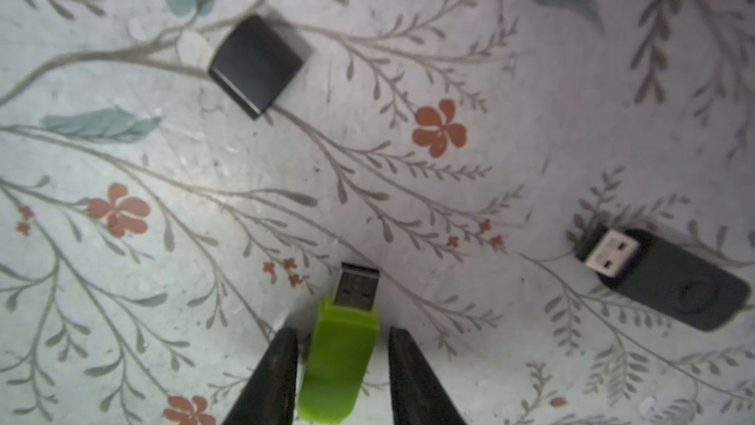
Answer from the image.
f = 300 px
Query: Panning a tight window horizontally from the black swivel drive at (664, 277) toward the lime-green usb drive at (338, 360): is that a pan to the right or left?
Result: left
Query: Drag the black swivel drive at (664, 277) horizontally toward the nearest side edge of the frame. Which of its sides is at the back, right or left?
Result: left
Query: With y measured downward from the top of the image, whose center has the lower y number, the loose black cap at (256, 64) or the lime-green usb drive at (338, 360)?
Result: the loose black cap
